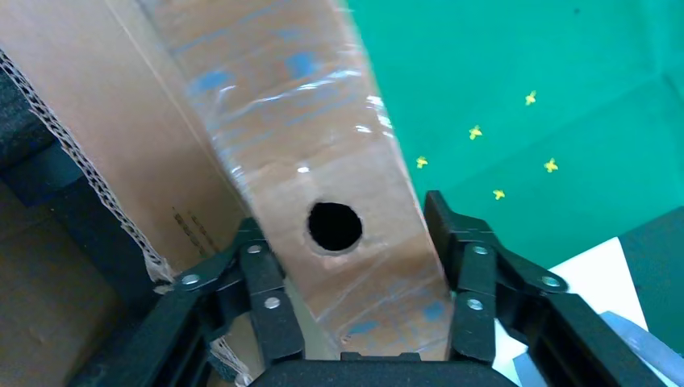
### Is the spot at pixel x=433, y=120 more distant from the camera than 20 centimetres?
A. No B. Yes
B

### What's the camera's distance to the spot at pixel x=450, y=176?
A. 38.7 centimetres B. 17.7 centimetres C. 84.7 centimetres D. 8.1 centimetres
A

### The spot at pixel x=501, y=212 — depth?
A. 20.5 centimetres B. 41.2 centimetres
B

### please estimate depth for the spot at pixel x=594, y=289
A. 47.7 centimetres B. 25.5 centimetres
A

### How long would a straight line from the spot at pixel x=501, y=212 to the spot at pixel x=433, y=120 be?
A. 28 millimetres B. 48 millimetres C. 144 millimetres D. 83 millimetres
C

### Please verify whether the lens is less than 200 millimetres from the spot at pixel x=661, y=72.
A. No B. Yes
A

